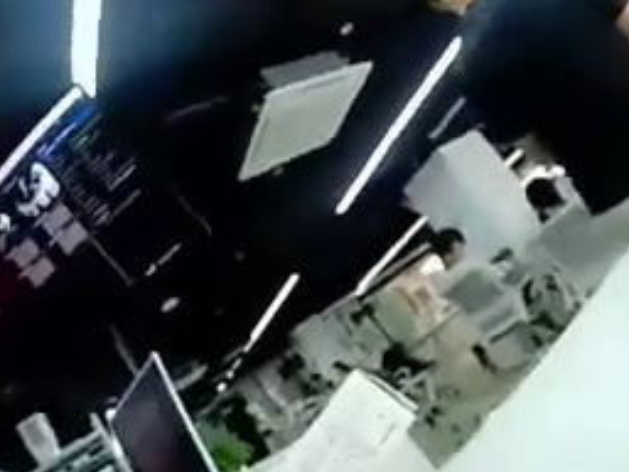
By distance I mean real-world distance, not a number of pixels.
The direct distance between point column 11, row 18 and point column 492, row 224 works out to 393 centimeters.
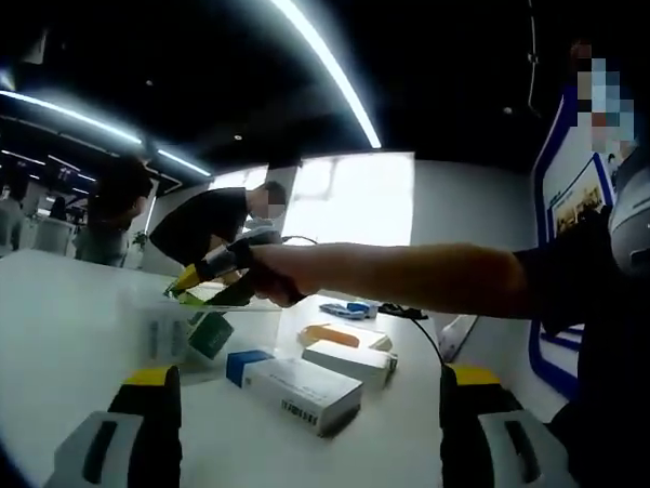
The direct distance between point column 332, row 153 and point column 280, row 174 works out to 100 centimeters.
